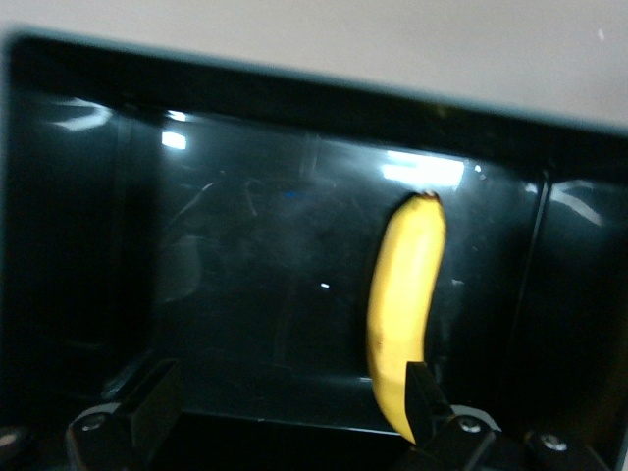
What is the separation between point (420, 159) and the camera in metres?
0.266

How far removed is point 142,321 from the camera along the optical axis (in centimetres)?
27.4

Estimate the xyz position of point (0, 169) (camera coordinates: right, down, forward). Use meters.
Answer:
(-0.136, -0.030, 0.162)

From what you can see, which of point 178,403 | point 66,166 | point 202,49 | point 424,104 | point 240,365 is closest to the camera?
point 178,403

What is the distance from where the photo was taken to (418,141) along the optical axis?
0.251 meters

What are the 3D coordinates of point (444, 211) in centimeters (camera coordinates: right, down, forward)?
(9.2, -2.0, 27.2)

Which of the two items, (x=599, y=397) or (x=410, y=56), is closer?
(x=599, y=397)

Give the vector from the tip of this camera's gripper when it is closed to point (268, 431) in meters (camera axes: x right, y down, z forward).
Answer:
(-0.026, 0.080, 0.116)

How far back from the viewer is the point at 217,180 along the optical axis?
263 millimetres

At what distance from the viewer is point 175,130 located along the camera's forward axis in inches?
10.11

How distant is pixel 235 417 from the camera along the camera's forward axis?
0.941ft

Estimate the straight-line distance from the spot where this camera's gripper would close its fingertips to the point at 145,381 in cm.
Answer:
6.1

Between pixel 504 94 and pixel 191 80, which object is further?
pixel 504 94

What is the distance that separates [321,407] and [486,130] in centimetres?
22.5

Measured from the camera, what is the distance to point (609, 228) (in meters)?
0.223

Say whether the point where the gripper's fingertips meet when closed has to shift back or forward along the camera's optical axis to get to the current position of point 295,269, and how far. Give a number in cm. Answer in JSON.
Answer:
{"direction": "forward", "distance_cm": 11.0}

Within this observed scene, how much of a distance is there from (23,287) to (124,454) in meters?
0.141

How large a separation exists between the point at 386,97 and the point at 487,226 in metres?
0.150

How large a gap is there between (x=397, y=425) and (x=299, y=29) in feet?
0.892

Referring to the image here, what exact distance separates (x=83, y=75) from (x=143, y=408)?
0.175 metres

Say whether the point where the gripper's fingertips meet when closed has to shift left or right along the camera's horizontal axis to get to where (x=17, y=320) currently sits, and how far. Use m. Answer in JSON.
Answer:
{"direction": "left", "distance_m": 0.135}

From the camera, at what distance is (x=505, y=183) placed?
270 mm

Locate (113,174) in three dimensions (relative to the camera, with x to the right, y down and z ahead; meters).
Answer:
(-0.136, -0.044, 0.252)

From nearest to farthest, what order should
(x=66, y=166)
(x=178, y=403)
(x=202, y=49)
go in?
(x=178, y=403)
(x=66, y=166)
(x=202, y=49)

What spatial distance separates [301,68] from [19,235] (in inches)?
7.44

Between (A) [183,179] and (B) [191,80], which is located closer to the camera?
(B) [191,80]

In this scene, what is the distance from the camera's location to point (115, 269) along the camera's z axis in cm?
26.5
